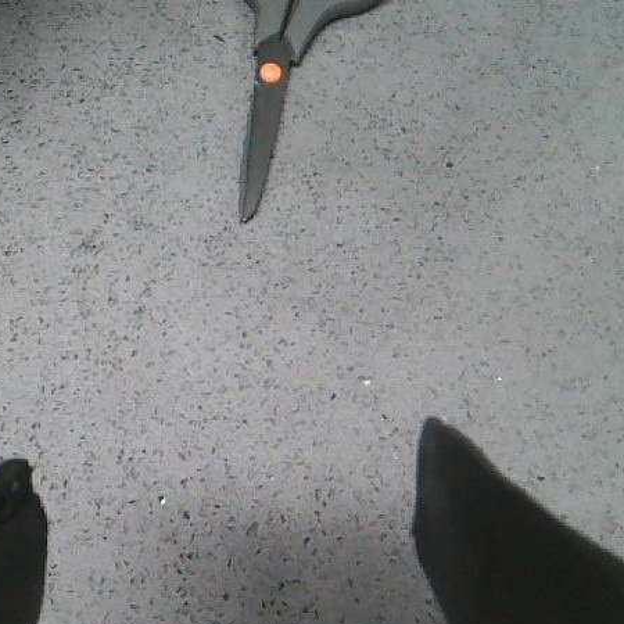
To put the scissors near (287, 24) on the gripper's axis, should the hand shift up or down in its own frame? up
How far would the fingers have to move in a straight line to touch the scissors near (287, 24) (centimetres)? 28.2
